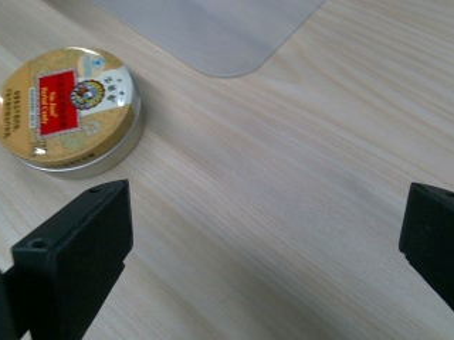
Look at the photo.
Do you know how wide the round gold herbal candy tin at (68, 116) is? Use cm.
6.6
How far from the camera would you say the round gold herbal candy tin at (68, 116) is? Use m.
0.149
